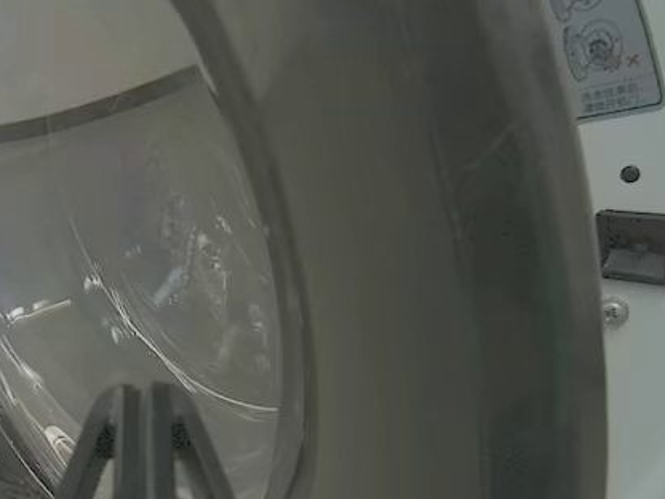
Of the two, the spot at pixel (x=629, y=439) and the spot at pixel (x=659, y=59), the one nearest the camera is the spot at pixel (x=659, y=59).
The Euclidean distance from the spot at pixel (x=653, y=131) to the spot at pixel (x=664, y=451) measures 10.5 cm.
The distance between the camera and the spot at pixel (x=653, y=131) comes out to 26.0 cm.
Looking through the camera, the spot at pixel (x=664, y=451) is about 28.7 cm away.
